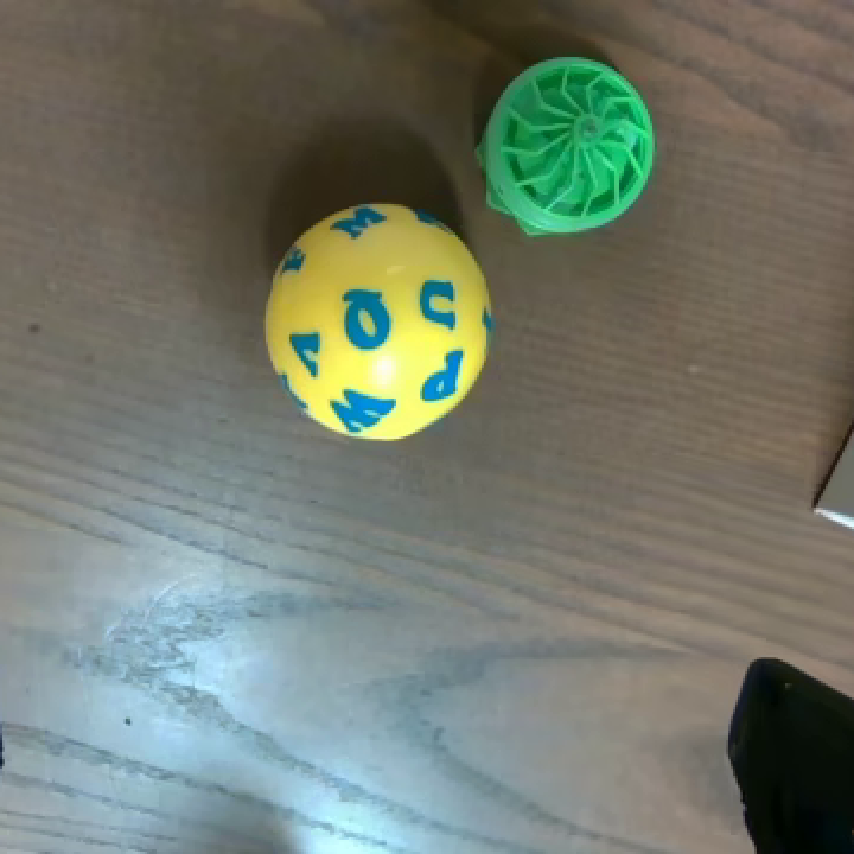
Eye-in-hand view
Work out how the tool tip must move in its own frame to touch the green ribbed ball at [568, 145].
Right by 0.063 meters, up by 0.048 meters and forward by 0.170 meters.
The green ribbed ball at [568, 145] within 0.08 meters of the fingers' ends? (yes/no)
No.
